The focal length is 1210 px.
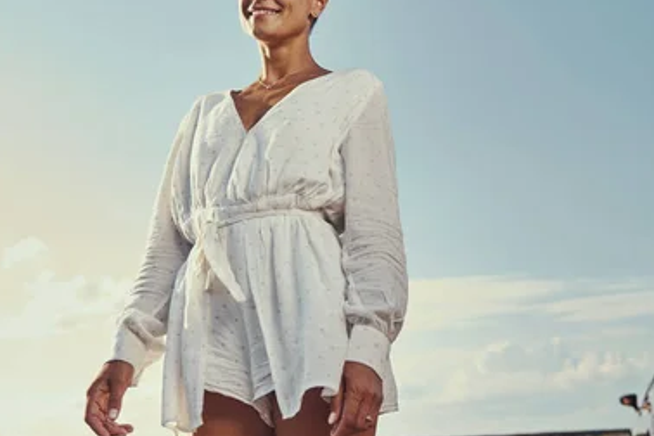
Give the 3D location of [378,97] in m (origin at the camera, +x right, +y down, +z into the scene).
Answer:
(0.12, -0.28, 2.86)

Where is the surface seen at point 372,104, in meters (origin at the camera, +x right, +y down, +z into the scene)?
(0.11, -0.27, 2.83)

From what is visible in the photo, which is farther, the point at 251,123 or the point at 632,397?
the point at 632,397

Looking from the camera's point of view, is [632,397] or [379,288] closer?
[379,288]

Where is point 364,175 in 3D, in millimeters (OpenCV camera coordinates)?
(84, -95, 2731)

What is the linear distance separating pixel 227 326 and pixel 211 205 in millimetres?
287

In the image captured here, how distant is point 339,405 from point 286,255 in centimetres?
36

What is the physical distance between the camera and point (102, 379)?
284 centimetres

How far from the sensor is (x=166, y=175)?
3094 millimetres

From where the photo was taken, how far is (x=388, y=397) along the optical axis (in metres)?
2.64

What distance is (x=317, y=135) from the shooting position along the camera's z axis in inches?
107

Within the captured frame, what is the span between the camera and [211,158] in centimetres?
285

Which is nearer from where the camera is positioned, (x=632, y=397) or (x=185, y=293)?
(x=185, y=293)

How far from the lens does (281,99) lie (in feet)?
9.40

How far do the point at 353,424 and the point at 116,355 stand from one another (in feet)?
2.25

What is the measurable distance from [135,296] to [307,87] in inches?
25.8

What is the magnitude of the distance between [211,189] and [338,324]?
46 cm

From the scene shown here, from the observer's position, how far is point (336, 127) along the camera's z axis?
2.76m

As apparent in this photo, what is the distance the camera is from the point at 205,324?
269 cm

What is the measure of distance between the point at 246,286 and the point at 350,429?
41 cm

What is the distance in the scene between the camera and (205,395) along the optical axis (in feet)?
8.63
